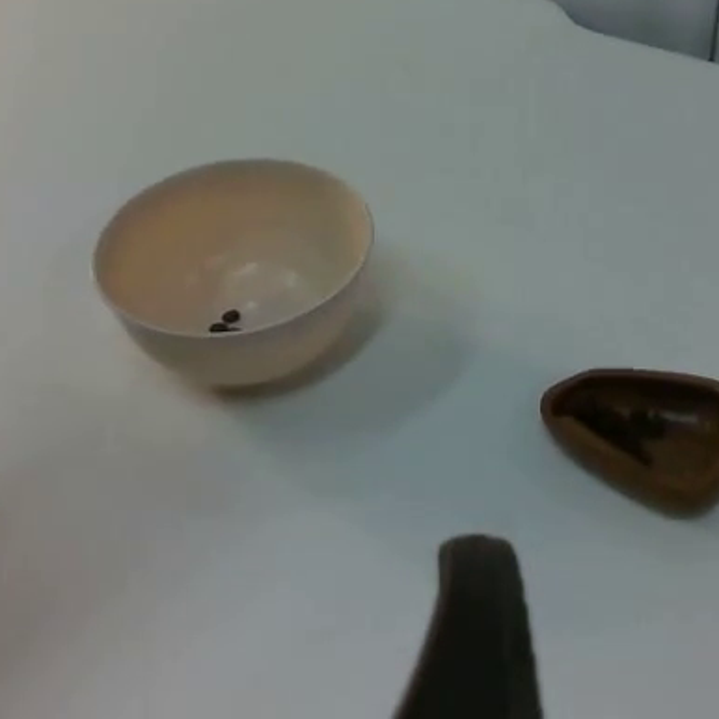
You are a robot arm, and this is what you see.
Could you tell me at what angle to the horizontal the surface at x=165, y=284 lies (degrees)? 56
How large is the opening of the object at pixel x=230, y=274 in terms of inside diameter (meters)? 0.14
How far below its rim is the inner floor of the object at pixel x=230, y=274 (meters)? 0.07
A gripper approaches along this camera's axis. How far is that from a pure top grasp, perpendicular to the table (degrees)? 46
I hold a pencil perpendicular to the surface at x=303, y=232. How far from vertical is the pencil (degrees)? 71
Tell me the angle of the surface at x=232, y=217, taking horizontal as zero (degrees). 71
